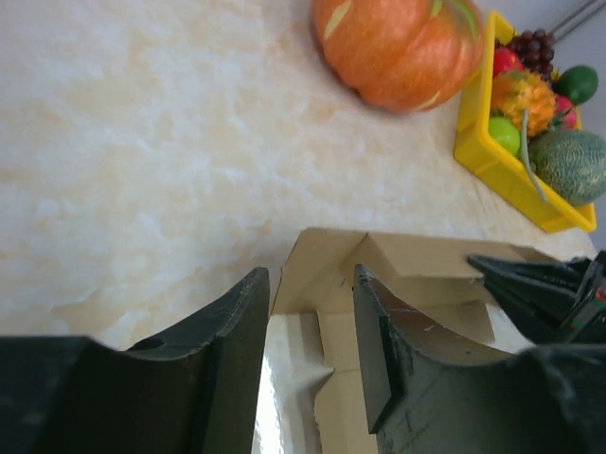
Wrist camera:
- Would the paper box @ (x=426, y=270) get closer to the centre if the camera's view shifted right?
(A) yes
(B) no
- (A) yes
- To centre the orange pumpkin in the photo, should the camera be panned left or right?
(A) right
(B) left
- (A) right
